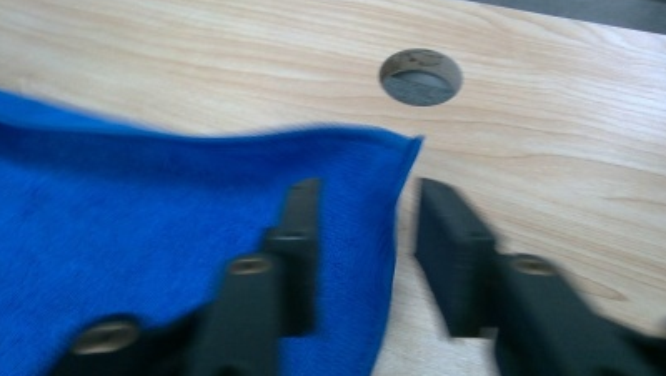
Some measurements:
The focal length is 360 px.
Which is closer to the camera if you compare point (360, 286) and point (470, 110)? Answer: point (360, 286)
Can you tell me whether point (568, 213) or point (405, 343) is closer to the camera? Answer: point (405, 343)
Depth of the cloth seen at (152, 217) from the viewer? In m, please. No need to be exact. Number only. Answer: 0.18
